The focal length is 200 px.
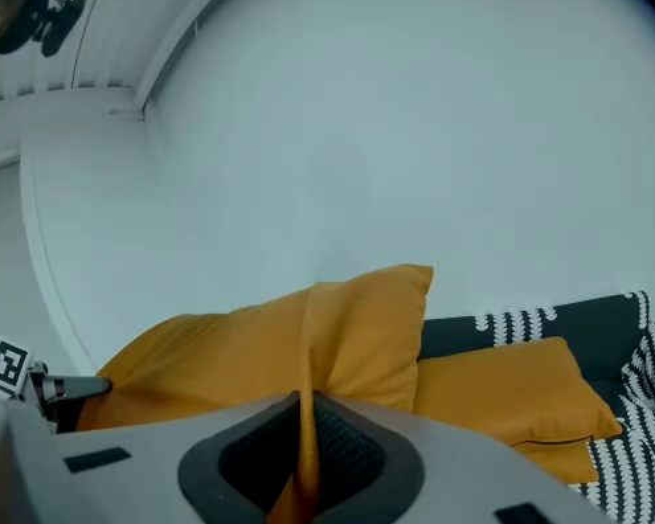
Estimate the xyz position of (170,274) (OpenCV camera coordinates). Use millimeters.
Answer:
(-1147, 60, 1207)

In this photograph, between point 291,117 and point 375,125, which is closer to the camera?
point 375,125

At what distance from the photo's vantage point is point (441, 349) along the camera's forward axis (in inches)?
25.88

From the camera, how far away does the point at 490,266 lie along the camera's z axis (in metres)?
0.596

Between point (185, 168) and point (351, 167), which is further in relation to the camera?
point (185, 168)

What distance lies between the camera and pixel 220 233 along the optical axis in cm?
114.8

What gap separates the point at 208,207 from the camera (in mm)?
1136

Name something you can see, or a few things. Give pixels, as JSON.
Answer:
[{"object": "pillow", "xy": [275, 344]}, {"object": "cushion", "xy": [515, 384]}]

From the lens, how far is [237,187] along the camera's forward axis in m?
0.991

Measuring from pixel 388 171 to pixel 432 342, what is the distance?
0.638 meters

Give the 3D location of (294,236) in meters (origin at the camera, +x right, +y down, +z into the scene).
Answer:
(-0.151, -0.121, 0.918)

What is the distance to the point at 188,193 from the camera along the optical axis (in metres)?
1.192

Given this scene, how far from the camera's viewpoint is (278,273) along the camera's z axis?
1.024 m

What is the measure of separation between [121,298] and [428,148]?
2.048 meters

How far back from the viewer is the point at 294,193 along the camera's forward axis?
858mm

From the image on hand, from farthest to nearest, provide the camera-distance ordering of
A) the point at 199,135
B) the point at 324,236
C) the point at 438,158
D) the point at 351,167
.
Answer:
1. the point at 199,135
2. the point at 324,236
3. the point at 351,167
4. the point at 438,158

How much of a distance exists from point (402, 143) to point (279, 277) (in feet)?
2.624

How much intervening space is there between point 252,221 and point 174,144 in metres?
0.962
